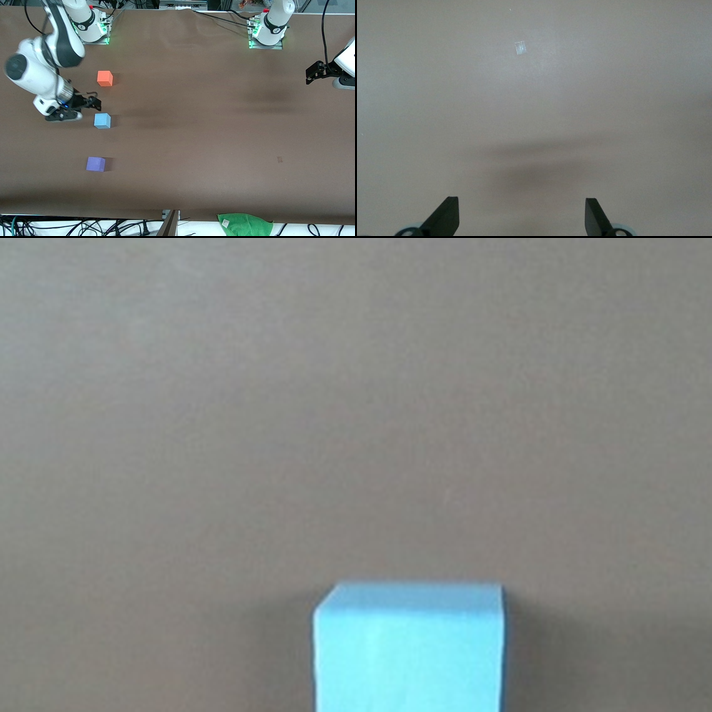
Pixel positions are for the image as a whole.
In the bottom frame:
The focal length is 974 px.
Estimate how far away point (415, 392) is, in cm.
34.8
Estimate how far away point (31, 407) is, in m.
0.371
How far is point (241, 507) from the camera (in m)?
0.364
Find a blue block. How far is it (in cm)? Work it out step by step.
Position in the image: (409, 693)
Edge pixels: (314, 697), (502, 697)
Apparent span = 502 - 314 = 188 px
Actual span ~ 5.8 cm
Depth = focal length * actual span / apparent span = 974 * 5.8 / 188 = 30.0 cm
